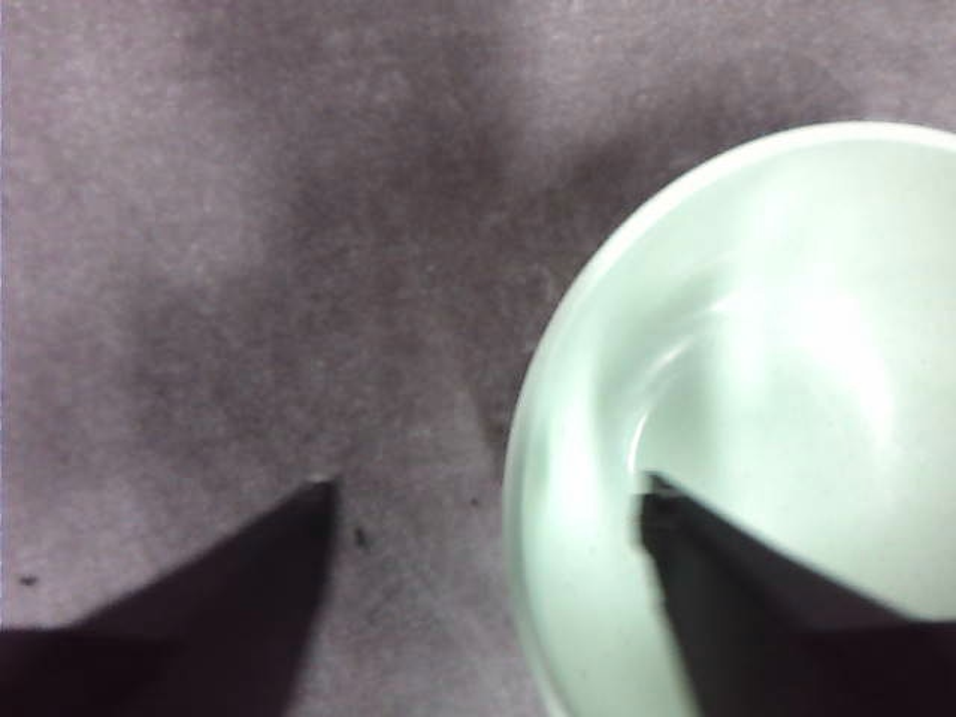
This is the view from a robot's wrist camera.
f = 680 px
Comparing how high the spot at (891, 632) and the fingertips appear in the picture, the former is lower.
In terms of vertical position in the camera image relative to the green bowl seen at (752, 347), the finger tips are further down.
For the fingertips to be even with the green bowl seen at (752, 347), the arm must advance 5 centimetres.
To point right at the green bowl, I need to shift 7 centimetres to the right and 1 centimetre up.
